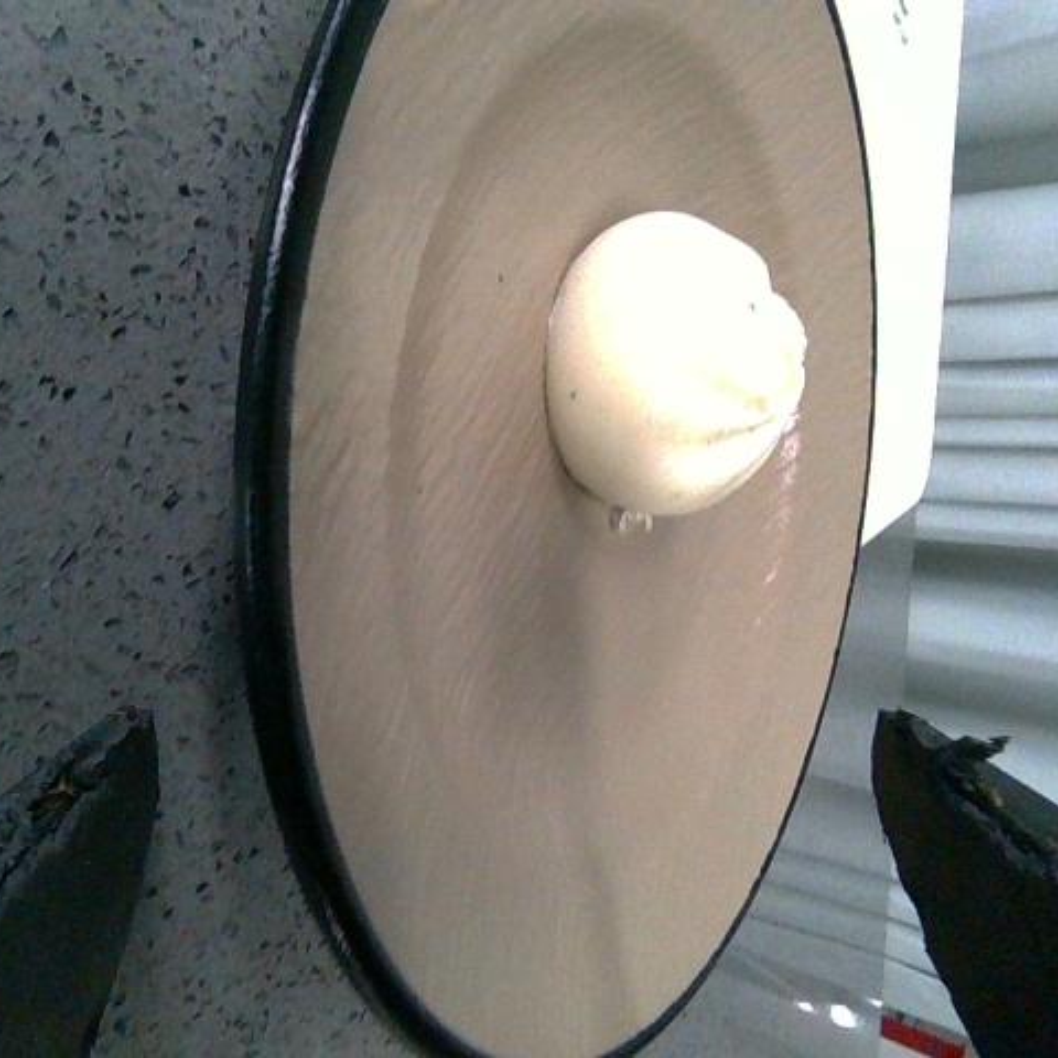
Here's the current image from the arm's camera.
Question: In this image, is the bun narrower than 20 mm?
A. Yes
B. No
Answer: B

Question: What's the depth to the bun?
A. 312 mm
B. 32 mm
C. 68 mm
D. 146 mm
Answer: D

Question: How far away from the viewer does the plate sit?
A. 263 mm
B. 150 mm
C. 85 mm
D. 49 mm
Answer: B

